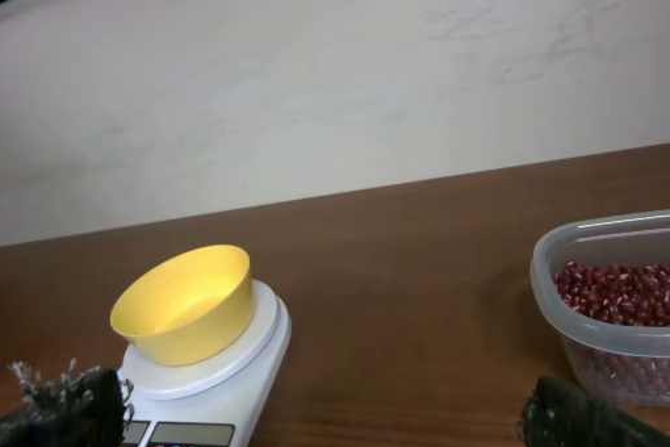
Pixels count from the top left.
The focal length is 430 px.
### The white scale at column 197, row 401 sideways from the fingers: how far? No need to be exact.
left 10 centimeters

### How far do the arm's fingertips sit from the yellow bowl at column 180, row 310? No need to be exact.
34 centimeters

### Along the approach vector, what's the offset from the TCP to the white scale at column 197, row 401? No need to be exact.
17 centimeters

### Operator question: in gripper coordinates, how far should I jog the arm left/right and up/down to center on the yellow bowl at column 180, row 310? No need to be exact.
left 14 centimeters; down 16 centimeters

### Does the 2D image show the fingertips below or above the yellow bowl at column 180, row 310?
below

